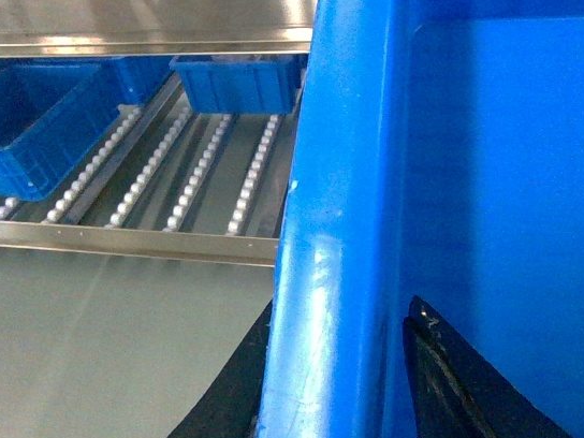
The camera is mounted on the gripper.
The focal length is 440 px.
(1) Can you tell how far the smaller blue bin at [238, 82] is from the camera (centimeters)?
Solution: About 120.6 cm
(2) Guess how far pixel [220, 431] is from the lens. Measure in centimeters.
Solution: About 6.6 cm
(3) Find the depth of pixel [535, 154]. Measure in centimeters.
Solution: About 22.6 cm
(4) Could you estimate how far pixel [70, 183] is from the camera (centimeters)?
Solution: About 118.1 cm
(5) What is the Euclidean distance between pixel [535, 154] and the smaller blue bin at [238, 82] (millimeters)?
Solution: About 1074 mm
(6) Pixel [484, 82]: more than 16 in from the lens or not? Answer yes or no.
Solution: No
